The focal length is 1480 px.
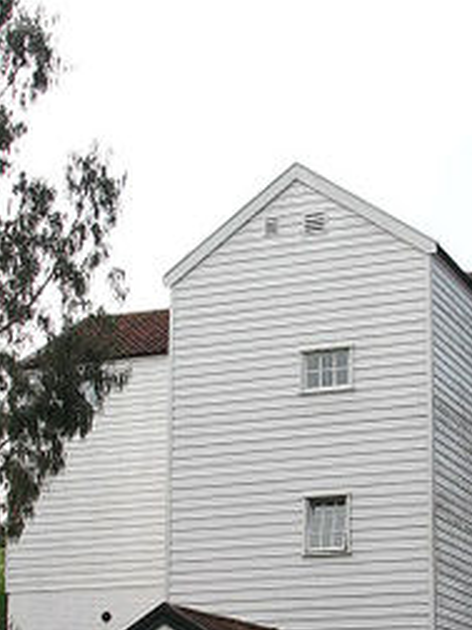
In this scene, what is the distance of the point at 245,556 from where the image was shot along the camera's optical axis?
2615 cm

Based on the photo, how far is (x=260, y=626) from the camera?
25.3 m

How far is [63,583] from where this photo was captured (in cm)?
3046

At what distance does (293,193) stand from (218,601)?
7.62 meters

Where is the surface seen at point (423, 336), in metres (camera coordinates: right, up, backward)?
(3.22, -0.37, -25.50)

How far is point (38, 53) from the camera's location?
86.0 ft

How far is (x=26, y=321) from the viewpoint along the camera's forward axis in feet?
80.9

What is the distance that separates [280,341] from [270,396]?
1.02 metres

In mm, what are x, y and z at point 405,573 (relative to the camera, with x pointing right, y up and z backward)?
(2850, -4322, -24491)

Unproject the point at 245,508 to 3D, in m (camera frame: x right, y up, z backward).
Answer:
(0.18, -3.46, -26.39)

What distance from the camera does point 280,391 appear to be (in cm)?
2672

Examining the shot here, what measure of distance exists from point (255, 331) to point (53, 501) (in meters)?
6.69

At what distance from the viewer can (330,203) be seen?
27294mm

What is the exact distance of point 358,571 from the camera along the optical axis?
25.0 m

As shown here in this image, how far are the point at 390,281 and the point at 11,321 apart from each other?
662cm

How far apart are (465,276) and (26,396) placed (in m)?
8.70

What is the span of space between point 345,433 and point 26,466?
5640 mm

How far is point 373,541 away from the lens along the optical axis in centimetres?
2502
